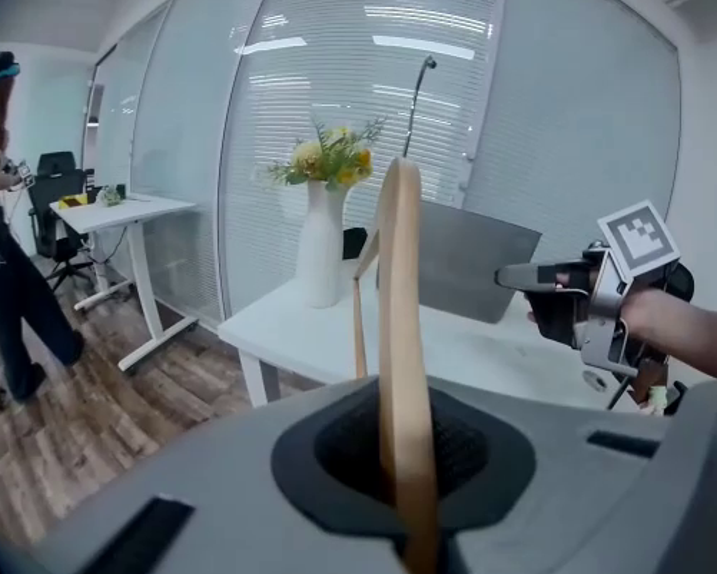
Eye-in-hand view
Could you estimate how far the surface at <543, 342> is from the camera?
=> It's about 388mm away.
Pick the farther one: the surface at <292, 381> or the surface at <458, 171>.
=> The surface at <292, 381> is more distant.
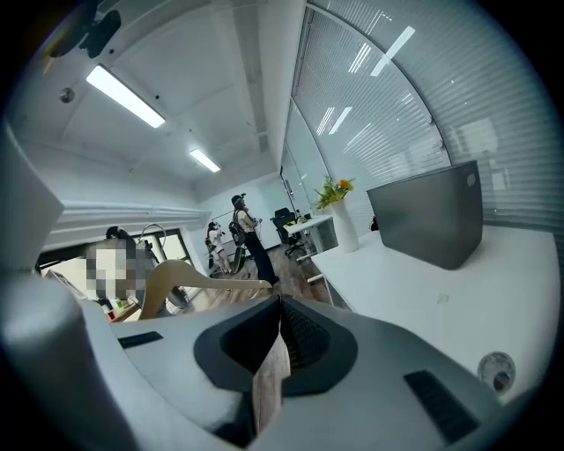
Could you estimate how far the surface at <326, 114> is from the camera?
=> It's about 909mm away.
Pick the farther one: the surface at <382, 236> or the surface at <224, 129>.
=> The surface at <224, 129> is more distant.
